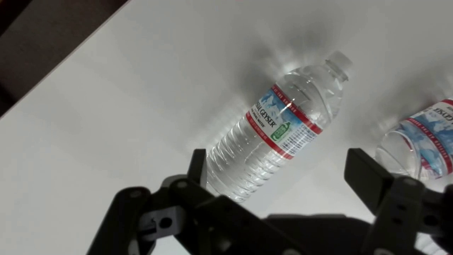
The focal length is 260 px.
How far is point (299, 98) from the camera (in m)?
0.227
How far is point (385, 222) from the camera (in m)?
0.083
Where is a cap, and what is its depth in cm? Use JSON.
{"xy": [338, 59], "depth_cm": 25.8}
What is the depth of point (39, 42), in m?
1.127
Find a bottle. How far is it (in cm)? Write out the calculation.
Location: (294, 111)
Endpoints: (256, 102), (302, 148)
Span in pixels = √((302 - 256)² + (148 - 102)²) = 65 px
Real span ≈ 6.1 cm
Distance = focal length × real span / span in pixels = 260 × 6.1 / 65 = 24.4 cm
